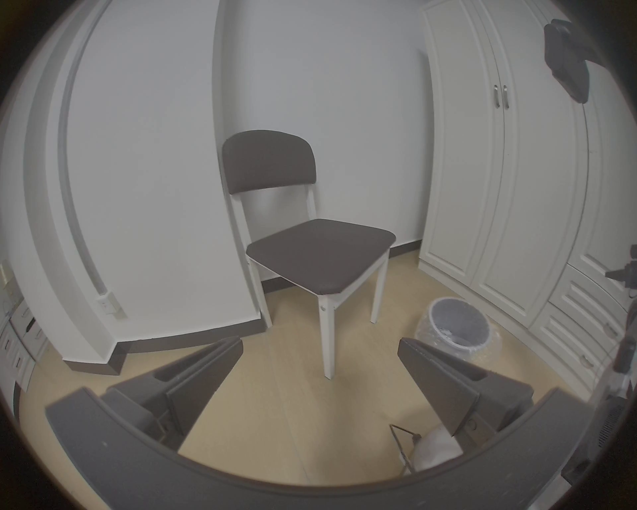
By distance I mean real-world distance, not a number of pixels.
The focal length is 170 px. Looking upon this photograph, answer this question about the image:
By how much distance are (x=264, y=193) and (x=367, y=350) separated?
0.82 metres

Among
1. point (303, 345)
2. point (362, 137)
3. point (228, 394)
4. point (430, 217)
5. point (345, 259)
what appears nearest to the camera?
point (345, 259)

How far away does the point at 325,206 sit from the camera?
0.90m

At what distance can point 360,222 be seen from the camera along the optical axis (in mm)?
1027

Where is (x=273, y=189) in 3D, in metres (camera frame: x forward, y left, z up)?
(0.765, 0.211, 0.312)

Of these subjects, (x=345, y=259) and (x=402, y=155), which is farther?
(x=402, y=155)

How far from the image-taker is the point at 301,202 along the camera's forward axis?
840 millimetres

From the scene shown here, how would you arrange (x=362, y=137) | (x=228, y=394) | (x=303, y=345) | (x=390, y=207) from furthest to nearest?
(x=390, y=207) > (x=362, y=137) > (x=303, y=345) > (x=228, y=394)

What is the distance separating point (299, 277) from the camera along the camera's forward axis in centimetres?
37.3

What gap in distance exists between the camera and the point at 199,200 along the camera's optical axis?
1.440 feet

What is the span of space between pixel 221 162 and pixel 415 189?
3.917ft

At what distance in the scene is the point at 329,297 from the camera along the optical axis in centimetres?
35.4

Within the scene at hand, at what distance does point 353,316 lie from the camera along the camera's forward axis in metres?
0.80

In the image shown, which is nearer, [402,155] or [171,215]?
[171,215]

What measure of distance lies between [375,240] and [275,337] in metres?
0.59

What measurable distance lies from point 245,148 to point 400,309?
95.5 centimetres

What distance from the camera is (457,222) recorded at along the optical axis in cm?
76.0

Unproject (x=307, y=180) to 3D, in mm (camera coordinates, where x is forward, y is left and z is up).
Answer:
(670, 47, 309)

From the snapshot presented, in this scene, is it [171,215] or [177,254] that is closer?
[171,215]

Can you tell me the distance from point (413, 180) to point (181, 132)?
127.1 cm

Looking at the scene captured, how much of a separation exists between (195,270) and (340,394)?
65.9cm

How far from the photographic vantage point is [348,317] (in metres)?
0.79

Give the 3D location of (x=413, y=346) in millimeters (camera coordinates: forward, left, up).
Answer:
(72, -47, -45)
